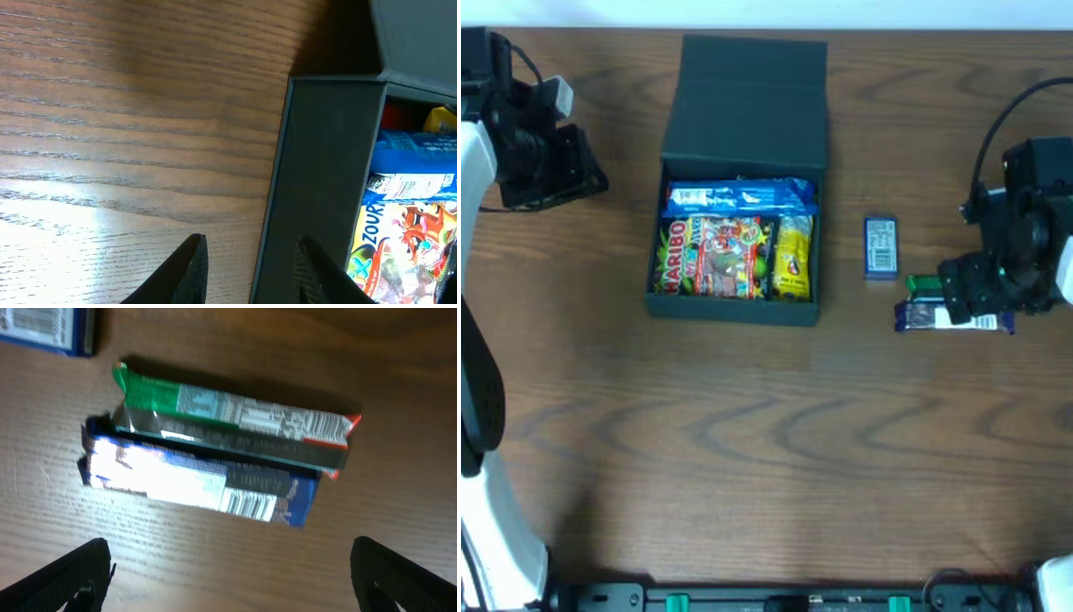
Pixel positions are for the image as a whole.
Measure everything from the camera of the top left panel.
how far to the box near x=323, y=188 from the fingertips roughly 8.6 cm
